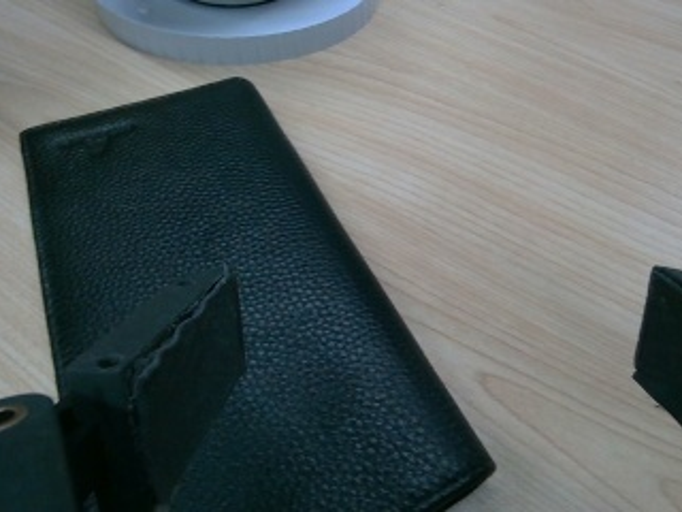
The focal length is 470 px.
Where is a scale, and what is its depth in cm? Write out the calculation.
Pixel: (214, 30)
Edges: (111, 32), (356, 32)
Size in pixels = 356 − 111 = 245 px
Real size ≈ 13.1 cm
Depth = focal length × real size / size in pixels = 470 × 13.1 / 245 = 25.1 cm
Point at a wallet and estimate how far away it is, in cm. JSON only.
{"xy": [173, 193], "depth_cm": 16.3}
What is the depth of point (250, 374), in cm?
12.6
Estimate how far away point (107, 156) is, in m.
0.17
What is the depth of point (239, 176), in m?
0.17
